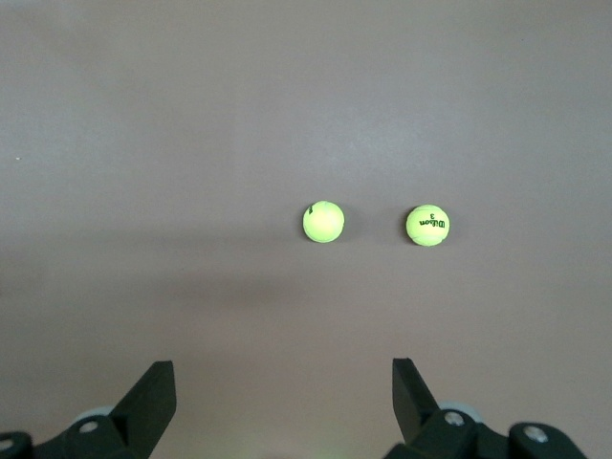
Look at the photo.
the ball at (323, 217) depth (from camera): 58.0cm
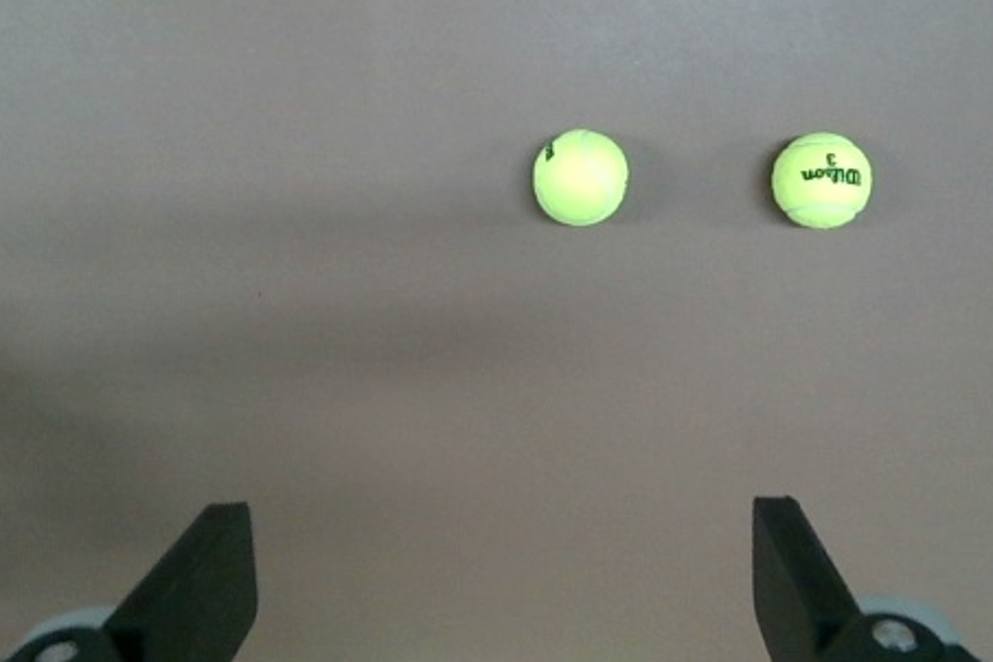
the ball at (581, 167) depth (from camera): 57.5cm
